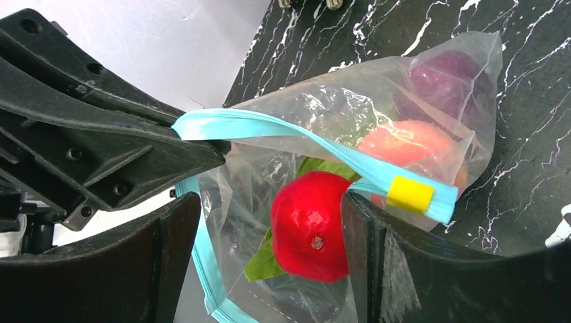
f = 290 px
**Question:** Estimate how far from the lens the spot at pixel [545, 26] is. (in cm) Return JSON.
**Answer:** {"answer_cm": 26.4}

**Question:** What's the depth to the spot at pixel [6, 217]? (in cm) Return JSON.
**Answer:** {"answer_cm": 23.1}

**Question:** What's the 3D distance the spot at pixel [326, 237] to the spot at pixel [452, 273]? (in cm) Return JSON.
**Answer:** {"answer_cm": 11.3}

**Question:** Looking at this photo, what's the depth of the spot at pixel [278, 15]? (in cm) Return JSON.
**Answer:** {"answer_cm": 55.7}

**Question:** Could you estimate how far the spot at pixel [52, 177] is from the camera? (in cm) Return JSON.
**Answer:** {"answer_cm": 15.8}

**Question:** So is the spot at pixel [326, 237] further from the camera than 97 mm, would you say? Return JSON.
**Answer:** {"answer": true}

